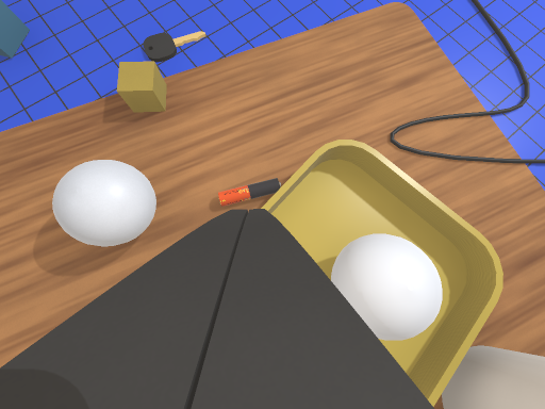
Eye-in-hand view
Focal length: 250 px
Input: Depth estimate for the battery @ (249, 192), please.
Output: Maybe 17.8 centimeters.
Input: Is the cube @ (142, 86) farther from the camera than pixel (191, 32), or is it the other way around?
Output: Pixel (191, 32) is further away.
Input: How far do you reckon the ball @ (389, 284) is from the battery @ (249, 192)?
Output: Somewhere around 10.3 centimeters.
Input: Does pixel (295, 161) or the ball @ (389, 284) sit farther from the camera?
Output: Pixel (295, 161).
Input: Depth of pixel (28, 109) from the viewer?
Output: It's roughly 19.8 centimeters from the lens.
